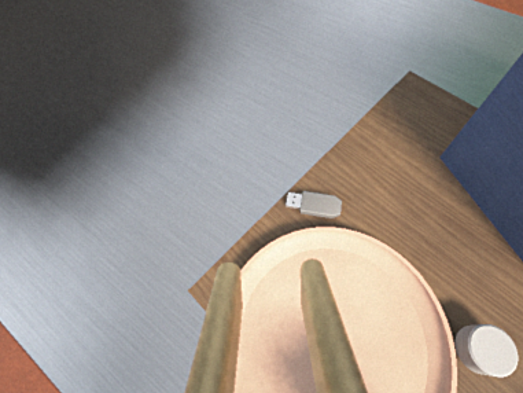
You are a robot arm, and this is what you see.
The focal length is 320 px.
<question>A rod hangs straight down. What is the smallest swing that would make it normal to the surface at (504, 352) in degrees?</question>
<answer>0</answer>
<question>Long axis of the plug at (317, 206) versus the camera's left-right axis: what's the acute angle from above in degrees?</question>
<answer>12</answer>
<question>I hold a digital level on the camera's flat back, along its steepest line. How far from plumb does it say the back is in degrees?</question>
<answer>66</answer>
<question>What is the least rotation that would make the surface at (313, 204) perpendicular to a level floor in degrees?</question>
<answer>89</answer>
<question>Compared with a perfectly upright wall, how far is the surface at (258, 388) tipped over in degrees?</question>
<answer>90</answer>
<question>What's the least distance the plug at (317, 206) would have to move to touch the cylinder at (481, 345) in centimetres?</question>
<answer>11.2</answer>
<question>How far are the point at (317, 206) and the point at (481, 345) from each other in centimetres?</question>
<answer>13.7</answer>
